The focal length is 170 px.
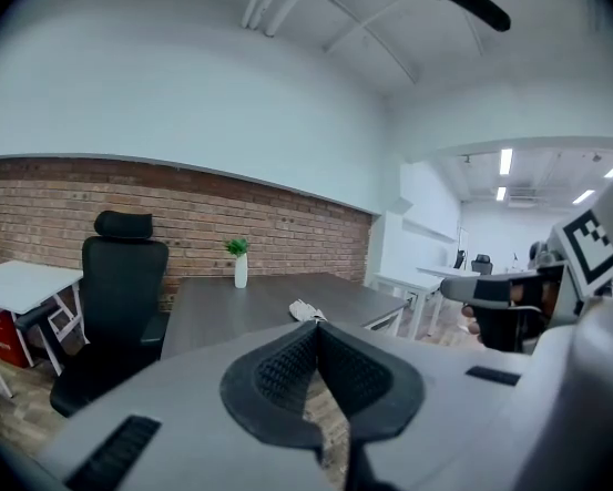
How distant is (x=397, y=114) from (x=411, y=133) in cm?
40.1

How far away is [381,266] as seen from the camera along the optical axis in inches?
71.04

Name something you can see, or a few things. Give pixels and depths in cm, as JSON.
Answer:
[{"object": "umbrella", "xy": [306, 310], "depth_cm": 63.1}, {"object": "green plant", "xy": [238, 266], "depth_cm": 93.6}]

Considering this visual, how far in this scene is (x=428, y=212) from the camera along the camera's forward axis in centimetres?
277.6

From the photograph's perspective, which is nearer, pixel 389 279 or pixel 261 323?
pixel 261 323

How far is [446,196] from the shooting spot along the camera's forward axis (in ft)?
11.596

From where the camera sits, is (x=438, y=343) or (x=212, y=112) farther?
(x=438, y=343)

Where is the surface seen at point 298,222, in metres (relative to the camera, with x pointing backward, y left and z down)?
(-1.390, 0.066, -0.195)

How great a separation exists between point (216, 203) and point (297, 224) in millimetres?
642

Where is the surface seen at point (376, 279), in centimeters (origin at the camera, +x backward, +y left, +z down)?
(-171.3, -75.4, 37.8)

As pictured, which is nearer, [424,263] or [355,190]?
[355,190]

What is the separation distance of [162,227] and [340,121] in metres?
1.701

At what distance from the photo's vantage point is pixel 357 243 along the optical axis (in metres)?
1.834

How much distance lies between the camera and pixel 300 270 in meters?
1.452

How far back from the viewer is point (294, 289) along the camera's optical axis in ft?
3.388

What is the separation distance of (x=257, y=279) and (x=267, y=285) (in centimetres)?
12.7

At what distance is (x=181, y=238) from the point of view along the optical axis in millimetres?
933

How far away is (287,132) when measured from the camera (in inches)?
43.10
